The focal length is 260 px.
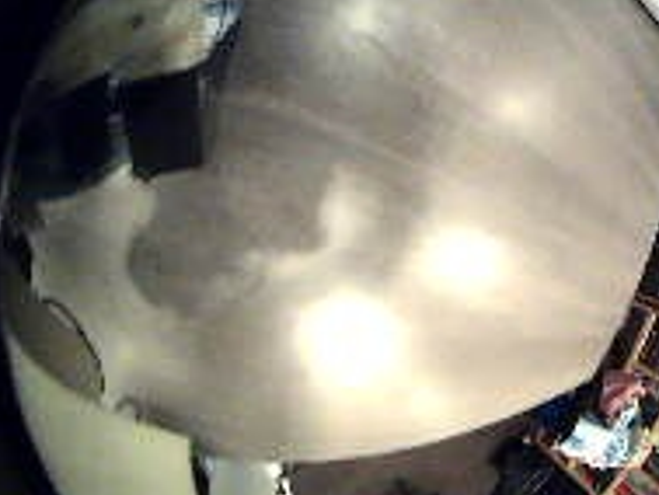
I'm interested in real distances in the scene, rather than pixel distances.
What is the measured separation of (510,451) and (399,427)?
209.0cm

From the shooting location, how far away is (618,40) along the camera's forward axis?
0.133 m

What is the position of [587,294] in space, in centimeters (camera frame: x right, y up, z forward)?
(31.8, -6.5, 21.8)

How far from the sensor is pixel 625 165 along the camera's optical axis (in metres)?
0.175

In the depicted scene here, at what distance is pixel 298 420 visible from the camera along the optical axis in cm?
23.4

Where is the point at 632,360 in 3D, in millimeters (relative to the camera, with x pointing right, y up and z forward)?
(1756, -771, 767)

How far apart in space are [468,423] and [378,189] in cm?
29.4

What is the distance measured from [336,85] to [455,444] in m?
1.896

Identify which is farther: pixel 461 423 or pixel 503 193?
pixel 461 423

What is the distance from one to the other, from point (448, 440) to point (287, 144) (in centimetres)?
179.8

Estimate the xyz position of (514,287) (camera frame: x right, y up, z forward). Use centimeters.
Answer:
(17.6, -4.1, 21.0)

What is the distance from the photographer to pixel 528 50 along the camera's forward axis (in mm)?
156

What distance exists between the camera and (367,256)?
0.656ft

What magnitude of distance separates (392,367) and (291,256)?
0.131 meters

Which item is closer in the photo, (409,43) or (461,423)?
(409,43)

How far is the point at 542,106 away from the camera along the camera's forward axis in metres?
0.168

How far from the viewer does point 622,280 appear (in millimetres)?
217

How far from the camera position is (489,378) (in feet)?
0.776

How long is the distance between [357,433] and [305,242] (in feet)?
0.653

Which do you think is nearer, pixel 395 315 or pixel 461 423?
pixel 395 315

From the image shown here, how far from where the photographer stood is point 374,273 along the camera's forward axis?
0.203 m
